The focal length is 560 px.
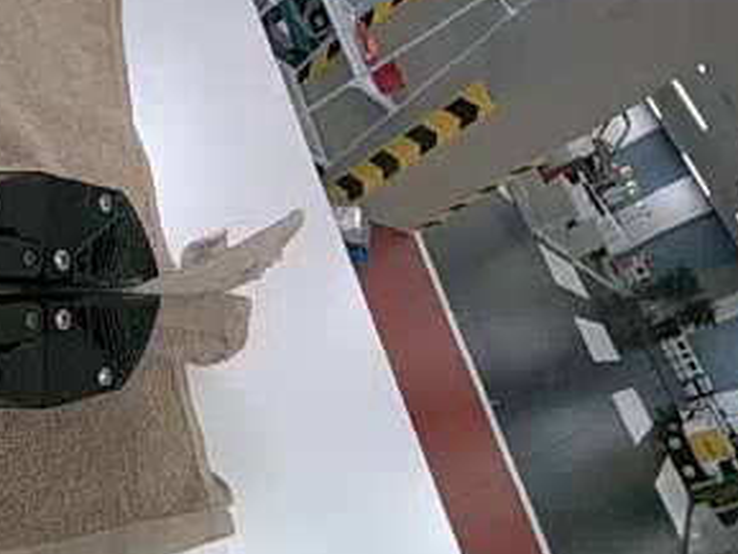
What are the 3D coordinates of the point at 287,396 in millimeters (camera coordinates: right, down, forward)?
(-54, 79, 361)

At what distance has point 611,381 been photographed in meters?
6.22

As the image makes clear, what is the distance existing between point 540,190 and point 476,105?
4513mm

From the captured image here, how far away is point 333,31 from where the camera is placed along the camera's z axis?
2.59 meters

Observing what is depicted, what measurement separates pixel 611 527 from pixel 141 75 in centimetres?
412.3

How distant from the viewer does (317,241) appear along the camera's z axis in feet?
1.61

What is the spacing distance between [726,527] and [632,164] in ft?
24.71

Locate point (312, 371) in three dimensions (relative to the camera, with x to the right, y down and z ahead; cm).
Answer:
(-4.1, 6.8, 39.7)

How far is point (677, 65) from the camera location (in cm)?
239.8

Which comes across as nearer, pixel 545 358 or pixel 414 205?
pixel 414 205

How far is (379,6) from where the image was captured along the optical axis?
8.056ft

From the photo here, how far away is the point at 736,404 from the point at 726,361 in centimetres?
92.9

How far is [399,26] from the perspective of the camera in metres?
2.39

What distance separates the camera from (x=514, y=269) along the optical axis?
16.186ft

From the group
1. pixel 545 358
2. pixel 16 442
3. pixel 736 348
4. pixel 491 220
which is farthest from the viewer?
pixel 736 348

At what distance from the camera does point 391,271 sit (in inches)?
109.39

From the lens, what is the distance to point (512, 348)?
376.3 cm

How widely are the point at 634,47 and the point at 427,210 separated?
1.14 meters

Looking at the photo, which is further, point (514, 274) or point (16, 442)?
point (514, 274)

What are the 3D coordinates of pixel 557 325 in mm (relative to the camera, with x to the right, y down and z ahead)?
(1787, 462, 5331)

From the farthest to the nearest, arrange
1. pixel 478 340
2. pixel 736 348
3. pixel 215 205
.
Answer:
1. pixel 736 348
2. pixel 478 340
3. pixel 215 205

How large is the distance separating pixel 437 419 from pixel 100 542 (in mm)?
2323

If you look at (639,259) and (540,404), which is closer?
(540,404)
